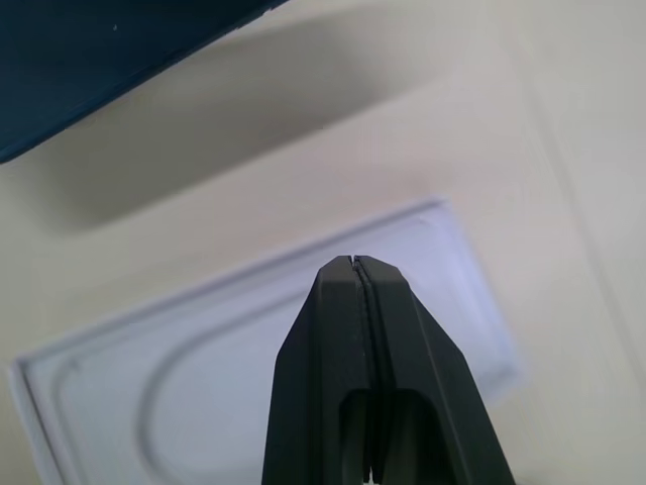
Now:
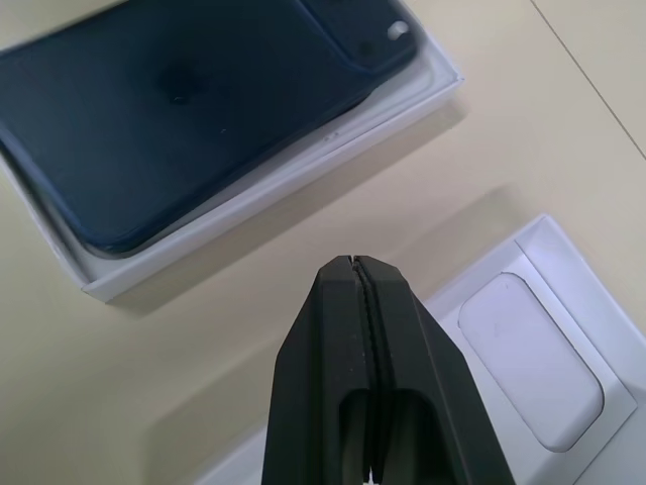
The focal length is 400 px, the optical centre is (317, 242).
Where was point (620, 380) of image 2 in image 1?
out of view
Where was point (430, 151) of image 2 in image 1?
hidden
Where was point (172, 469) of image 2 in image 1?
out of view
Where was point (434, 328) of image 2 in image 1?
on the gripper
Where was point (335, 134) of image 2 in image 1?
hidden
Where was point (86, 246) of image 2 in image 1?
out of view
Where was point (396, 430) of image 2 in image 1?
on the gripper
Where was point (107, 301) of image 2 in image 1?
out of view
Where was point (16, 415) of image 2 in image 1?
out of view
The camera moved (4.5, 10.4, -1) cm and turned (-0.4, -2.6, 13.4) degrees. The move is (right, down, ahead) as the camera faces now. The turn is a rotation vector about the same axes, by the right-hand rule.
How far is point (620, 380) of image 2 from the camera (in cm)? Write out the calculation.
Same point in image 1: out of view, so can't triangulate
Depth by eye: about 17.0 cm
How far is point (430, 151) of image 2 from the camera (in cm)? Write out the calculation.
Same point in image 1: hidden, so can't triangulate
Depth by eye: about 18.8 cm
